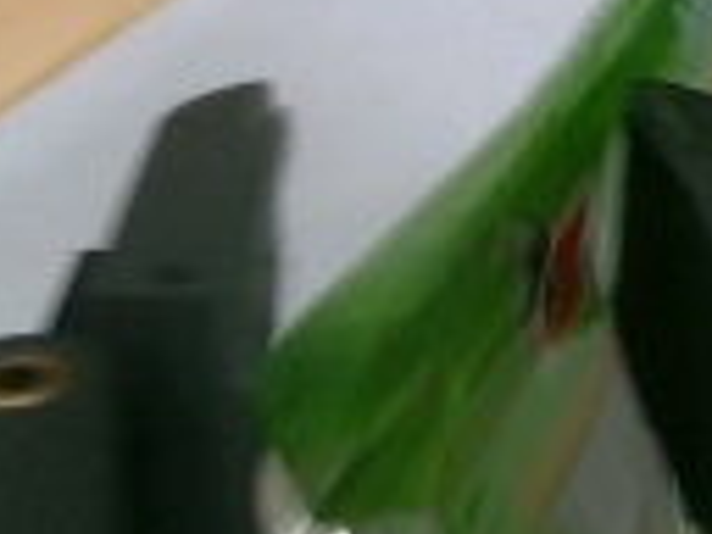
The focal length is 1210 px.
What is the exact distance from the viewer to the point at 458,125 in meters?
0.25

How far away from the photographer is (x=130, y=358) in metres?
0.08

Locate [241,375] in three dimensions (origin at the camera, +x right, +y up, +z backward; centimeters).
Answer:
(-0.7, -0.7, -8.0)

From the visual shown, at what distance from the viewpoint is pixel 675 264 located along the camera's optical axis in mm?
89

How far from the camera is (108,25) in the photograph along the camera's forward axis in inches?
10.55

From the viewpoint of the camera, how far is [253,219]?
0.09 m

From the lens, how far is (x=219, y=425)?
0.261ft

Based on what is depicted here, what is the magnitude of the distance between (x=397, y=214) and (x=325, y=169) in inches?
0.66

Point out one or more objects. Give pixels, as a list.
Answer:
- green snack packet (453,369)

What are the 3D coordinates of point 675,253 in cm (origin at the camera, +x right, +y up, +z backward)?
(2.3, 0.1, -8.9)

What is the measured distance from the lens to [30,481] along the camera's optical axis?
64mm

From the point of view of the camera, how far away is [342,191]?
233 mm

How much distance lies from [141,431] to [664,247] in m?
0.04
